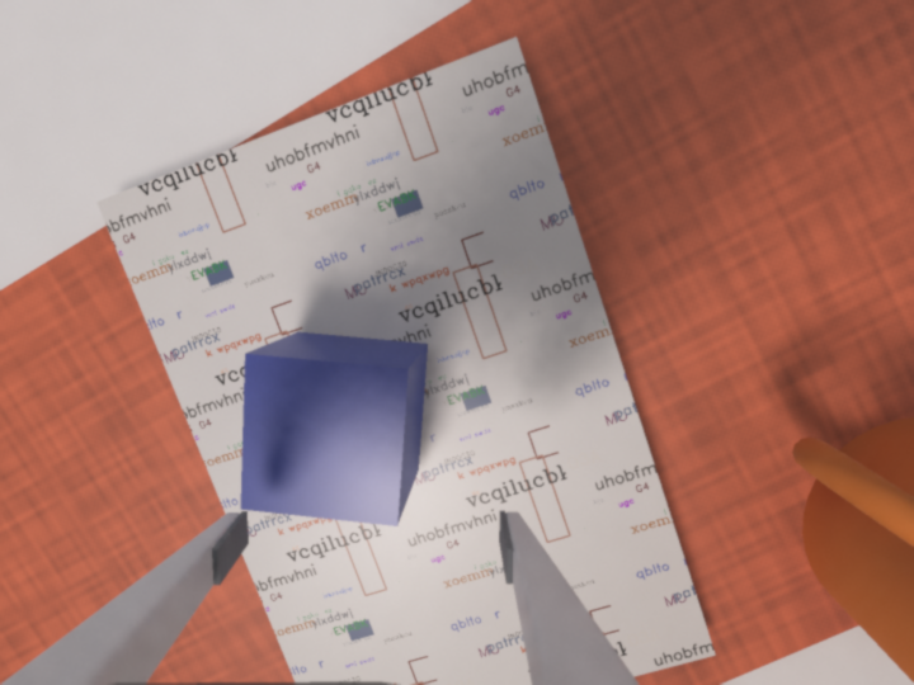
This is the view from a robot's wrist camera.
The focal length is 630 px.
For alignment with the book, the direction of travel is right.
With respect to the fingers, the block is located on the left.
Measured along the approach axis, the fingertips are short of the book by 2.3 inches.
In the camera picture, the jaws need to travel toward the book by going up.
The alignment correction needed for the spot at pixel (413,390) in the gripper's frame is 0.4 inches to the right and 1.2 inches up.
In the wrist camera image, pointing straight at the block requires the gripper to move up.
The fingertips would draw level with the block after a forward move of 0.6 inches.
